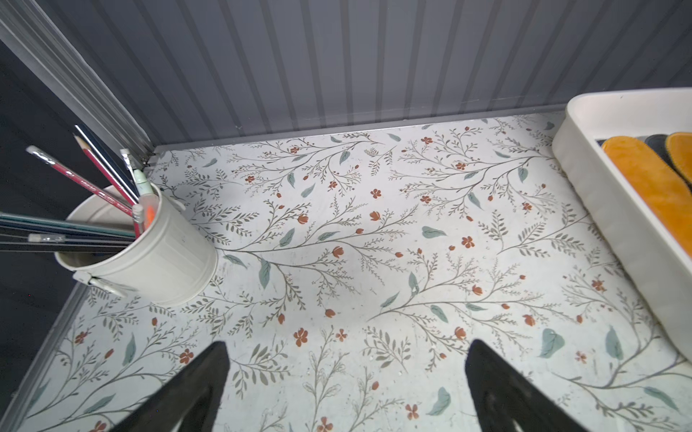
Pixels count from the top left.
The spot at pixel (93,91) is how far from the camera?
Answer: That's 41.6 cm.
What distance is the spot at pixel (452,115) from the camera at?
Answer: 49.4 cm from the camera.
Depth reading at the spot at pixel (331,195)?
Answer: Roughly 38.2 cm.
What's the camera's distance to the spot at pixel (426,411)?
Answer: Roughly 23.0 cm from the viewpoint.
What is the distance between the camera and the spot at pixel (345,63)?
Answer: Close to 41.4 cm.
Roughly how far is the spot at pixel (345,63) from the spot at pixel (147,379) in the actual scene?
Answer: roughly 48.4 cm
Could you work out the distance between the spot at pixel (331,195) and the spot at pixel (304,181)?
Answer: Close to 5.4 cm.
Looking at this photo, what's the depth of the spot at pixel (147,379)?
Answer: Close to 26.0 cm.
